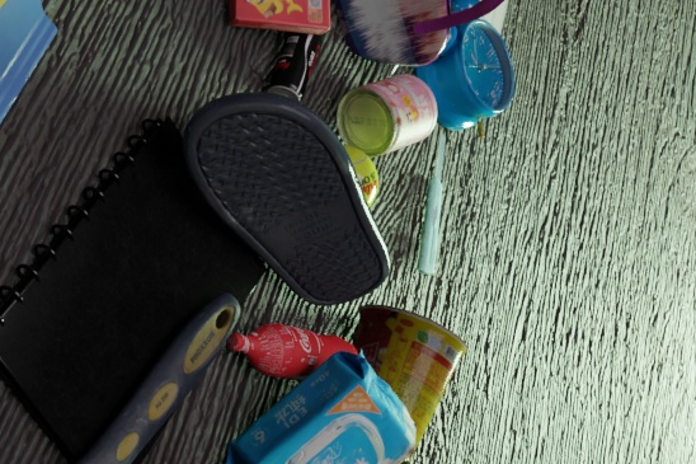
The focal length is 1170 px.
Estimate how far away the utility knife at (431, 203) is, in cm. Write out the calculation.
Edge pixels: (439, 130), (427, 275)
Physical span across the view ≈ 14.7 cm
Span in the image = √((439 − 427)² + (275 − 130)²) = 145 px
Distance from the camera = focal length × physical span / span in the image = 1170 × 14.7 / 145 = 118.6 cm
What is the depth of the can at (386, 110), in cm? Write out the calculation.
Edge pixels: (338, 131), (435, 99)
Physical span across the view ≈ 9.5 cm
Span in the image = √((435 − 338)² + (131 − 99)²) = 102 px
Distance from the camera = focal length × physical span / span in the image = 1170 × 9.5 / 102 = 109.0 cm
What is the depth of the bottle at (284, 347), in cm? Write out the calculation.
Edge pixels: (227, 340), (358, 352)
Physical span across the view ≈ 10.6 cm
Span in the image = √((358 − 227)² + (352 − 340)²) = 132 px
Distance from the camera = focal length × physical span / span in the image = 1170 × 10.6 / 132 = 94.0 cm
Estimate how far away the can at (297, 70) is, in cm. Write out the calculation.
Edge pixels: (306, 33), (282, 95)
Physical span across the view ≈ 5.9 cm
Span in the image = √((306 − 282)² + (95 − 33)²) = 66 px
Distance from the camera = focal length × physical span / span in the image = 1170 × 5.9 / 66 = 104.6 cm
